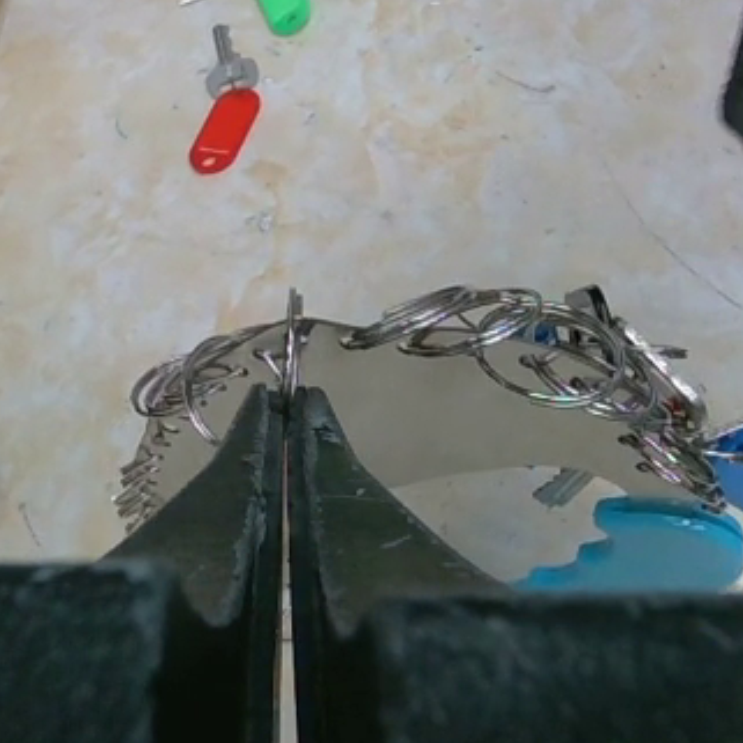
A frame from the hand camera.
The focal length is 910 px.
Measured sideways from the fingers, the position of the keys at (223, 128) is 3.1 centimetres left.
Only counting the approach direction, the keys at (223, 128) is forward of the fingertip plane by 23.3 centimetres.
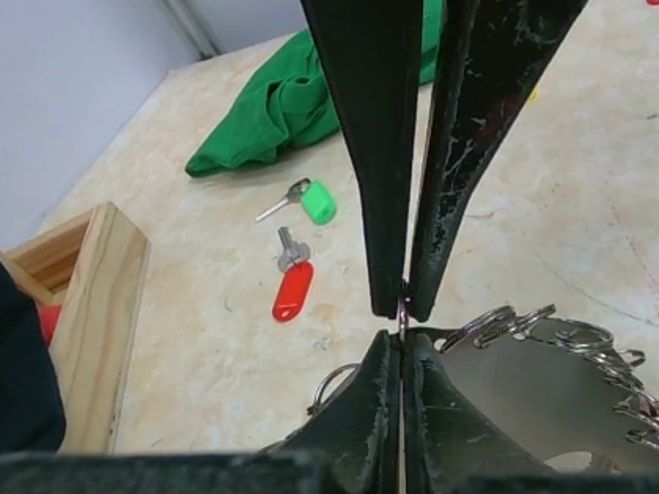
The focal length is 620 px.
Measured sideways from the fingers, the position of the green key at (315, 200) is 6.8 centimetres left.
Only counting the approach direction, the green key at (315, 200) is forward of the fingertip plane by 25.5 centimetres.
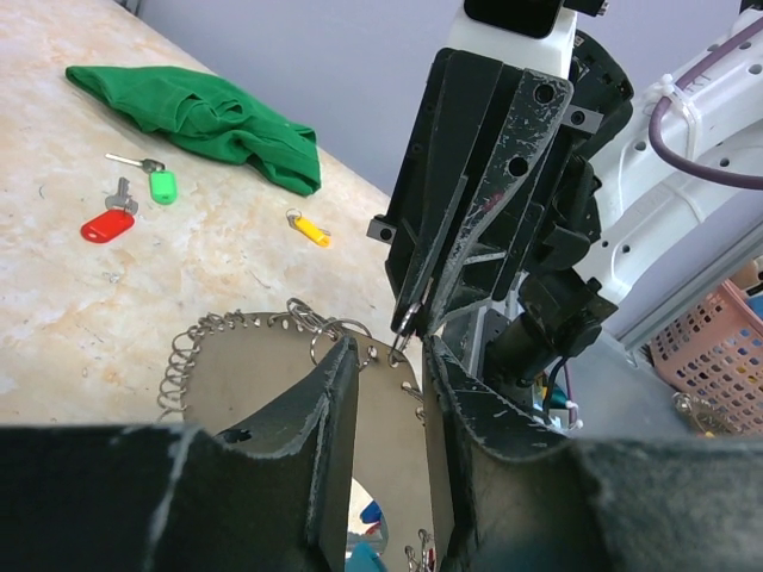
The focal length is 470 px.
Measured sideways from the fingers, the position of the yellow key at (308, 229) is 9.4 centimetres left.
Only counting the approach direction, the red key at (107, 224) is forward of the fingertip plane by 19.6 centimetres.
